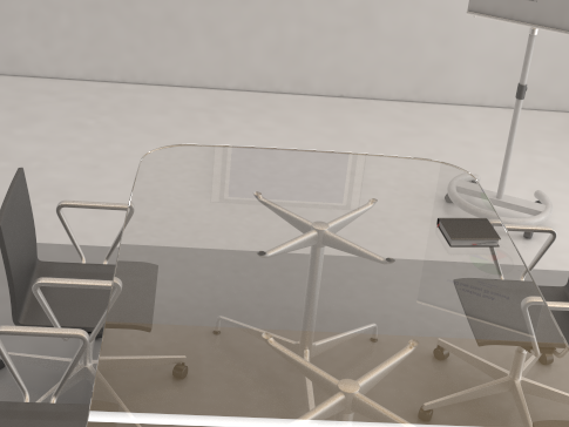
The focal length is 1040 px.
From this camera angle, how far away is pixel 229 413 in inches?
106

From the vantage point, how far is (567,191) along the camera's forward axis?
5.79m

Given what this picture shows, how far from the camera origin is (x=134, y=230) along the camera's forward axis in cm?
348

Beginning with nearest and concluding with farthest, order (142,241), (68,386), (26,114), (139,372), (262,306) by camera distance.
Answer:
(139,372) → (262,306) → (142,241) → (68,386) → (26,114)

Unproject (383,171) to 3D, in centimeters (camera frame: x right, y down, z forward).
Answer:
(39, -16, 408)

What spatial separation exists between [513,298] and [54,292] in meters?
1.56

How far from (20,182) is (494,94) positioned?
4.01 m

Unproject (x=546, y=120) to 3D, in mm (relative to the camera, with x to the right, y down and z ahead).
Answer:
(1693, -604, 6729)

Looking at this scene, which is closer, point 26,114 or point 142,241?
point 142,241

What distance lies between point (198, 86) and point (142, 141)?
0.94 meters

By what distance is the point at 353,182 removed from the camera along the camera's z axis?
3.97 metres

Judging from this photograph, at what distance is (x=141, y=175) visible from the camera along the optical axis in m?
3.86

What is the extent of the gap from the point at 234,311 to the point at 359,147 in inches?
122

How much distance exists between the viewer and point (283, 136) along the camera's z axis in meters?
6.11

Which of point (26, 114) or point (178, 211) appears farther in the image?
point (26, 114)

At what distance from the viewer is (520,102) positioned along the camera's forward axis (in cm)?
513

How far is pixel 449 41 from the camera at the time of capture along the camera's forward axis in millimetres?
6624

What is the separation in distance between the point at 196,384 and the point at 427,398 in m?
0.62

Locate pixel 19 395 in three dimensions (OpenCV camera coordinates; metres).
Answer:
(-0.96, 0.66, 3.80)

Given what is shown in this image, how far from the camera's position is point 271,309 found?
314cm

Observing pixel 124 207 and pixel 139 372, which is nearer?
pixel 139 372

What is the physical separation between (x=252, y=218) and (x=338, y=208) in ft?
1.10

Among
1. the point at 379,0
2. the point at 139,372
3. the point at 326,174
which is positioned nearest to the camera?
the point at 139,372
